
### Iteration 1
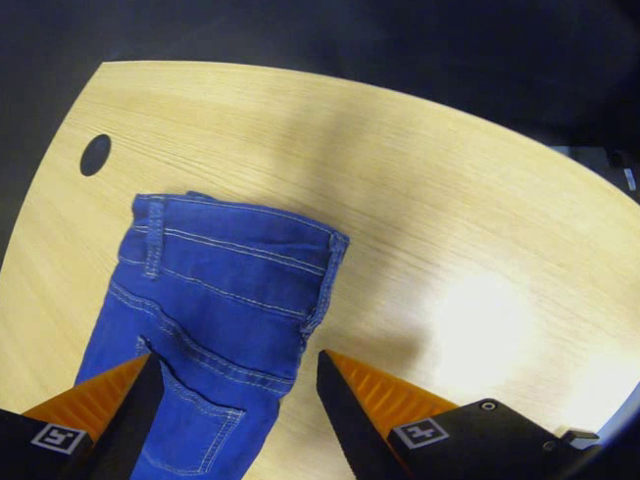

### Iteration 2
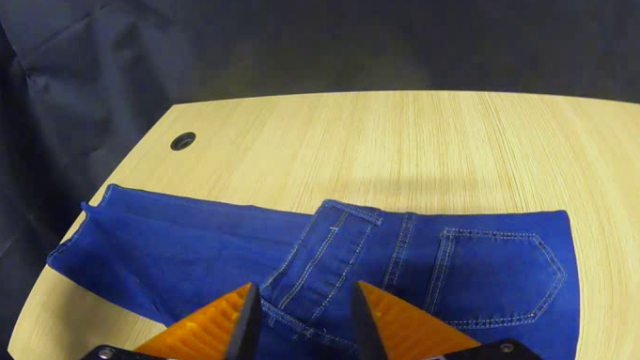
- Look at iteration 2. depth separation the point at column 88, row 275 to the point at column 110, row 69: 19 cm
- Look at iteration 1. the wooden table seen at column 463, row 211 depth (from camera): 19 cm
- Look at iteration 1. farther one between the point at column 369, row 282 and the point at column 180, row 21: the point at column 180, row 21
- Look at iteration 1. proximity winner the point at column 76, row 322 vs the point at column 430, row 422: the point at column 430, row 422
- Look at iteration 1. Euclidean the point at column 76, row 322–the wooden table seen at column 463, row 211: 36 cm
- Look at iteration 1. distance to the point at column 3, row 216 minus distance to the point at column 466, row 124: 9 cm
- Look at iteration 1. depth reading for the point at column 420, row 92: 73 cm
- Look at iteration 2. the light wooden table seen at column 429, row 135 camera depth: 42 cm
